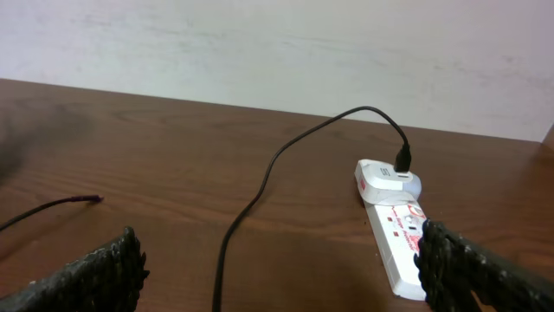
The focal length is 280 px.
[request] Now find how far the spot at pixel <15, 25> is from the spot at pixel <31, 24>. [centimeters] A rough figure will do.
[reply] approx 4 centimeters
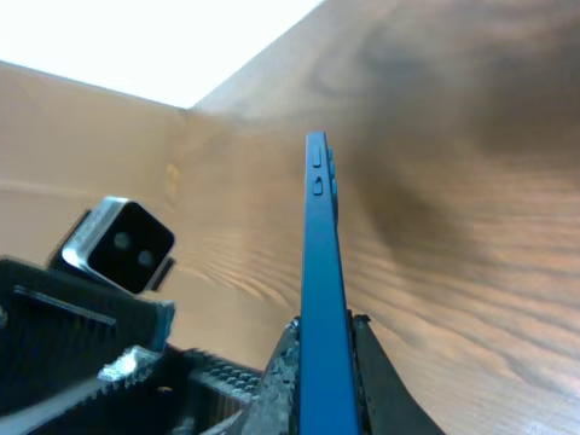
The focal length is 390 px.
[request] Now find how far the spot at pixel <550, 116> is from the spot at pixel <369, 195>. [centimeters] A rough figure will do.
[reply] approx 15 centimeters
